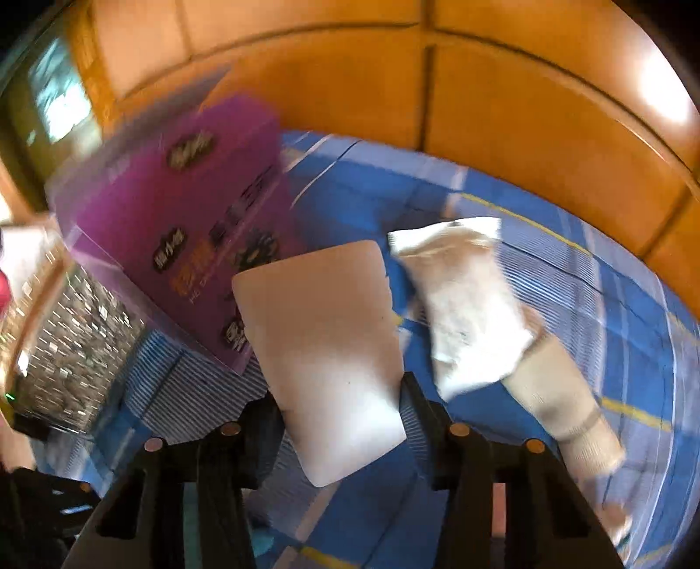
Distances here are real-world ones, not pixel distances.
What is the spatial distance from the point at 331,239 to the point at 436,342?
0.114 meters

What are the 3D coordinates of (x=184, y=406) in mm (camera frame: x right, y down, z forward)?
(-105, 66, 145)

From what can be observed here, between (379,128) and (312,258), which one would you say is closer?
(312,258)

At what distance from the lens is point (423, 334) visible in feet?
0.548

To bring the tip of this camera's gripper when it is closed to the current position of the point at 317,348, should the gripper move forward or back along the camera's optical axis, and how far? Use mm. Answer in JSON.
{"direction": "back", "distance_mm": 33}

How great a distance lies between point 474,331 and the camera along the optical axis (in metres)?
0.136

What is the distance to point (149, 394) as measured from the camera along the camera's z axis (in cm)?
14.5

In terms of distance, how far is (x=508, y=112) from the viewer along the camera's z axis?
19.5cm

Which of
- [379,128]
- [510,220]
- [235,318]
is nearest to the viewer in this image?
[235,318]

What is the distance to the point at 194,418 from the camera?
0.141m

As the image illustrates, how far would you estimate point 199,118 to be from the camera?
75mm

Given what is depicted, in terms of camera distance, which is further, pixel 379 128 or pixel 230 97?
pixel 379 128

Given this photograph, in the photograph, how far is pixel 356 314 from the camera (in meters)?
0.100

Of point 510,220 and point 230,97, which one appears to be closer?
point 230,97

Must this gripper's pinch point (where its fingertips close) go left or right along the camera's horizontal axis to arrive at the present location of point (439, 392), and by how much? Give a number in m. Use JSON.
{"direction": "right", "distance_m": 0.056}

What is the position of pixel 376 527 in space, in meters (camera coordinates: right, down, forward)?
(0.018, 0.121, 0.110)

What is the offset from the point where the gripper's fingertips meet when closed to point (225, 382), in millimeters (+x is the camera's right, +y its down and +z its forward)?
(-76, 12, 24)

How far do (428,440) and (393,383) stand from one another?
3.9 cm

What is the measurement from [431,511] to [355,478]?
0.161ft

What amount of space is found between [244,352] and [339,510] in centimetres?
10.7

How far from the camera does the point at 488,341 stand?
0.434 ft

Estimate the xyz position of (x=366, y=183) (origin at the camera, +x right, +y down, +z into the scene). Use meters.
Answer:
(0.022, -0.120, 0.243)

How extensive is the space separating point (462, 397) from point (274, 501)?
126 mm

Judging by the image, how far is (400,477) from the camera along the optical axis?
0.409 feet

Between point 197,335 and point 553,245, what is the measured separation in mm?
293

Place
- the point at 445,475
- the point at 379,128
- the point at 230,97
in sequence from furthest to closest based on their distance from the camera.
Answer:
the point at 379,128 > the point at 230,97 > the point at 445,475

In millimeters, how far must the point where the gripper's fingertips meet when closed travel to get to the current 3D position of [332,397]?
28
